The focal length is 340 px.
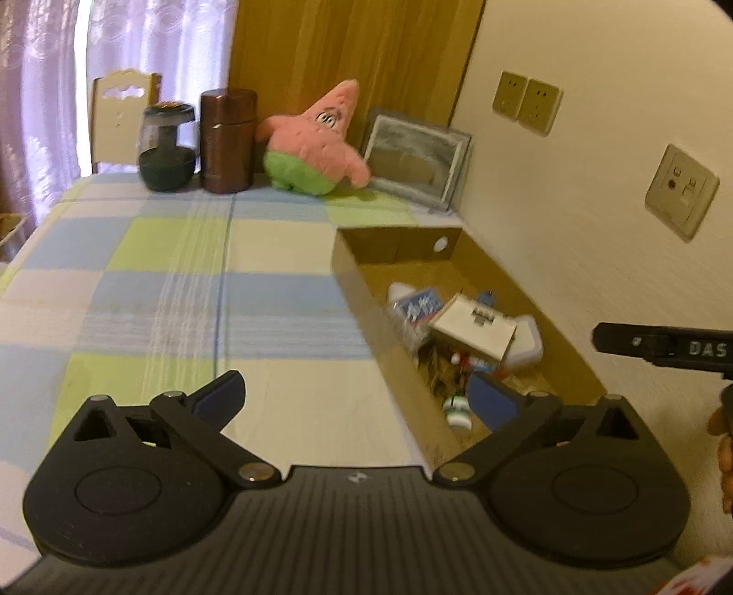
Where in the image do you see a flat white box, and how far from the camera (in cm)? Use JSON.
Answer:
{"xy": [477, 331], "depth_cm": 35.5}

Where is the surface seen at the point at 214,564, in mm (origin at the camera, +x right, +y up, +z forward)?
(-21, -40, 35)

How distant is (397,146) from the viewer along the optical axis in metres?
0.66

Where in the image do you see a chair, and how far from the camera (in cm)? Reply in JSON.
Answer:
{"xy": [122, 119], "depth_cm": 93.8}

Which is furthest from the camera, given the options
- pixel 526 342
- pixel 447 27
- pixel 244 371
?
pixel 447 27

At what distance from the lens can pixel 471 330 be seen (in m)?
0.35

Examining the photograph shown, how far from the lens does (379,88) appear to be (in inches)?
24.51

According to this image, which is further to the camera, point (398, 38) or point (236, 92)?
point (398, 38)

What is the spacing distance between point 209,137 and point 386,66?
1.250 ft

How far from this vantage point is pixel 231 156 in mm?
555

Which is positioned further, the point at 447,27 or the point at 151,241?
the point at 447,27

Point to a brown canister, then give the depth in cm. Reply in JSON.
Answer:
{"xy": [227, 140], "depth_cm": 53.3}

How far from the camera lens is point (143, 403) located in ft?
0.86

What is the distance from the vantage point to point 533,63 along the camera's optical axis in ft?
1.44

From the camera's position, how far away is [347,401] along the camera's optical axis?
1.042 feet

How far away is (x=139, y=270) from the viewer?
393 mm

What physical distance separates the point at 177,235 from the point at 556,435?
52.7 centimetres

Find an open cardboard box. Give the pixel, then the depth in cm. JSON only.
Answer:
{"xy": [367, 293], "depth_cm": 35.7}

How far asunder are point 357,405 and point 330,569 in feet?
0.95

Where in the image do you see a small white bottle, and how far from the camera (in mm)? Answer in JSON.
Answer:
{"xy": [458, 412], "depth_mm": 292}

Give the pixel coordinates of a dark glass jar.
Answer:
(167, 147)

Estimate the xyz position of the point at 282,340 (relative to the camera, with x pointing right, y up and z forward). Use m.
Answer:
(-0.080, -0.054, 0.362)

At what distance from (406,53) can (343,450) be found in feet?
2.33
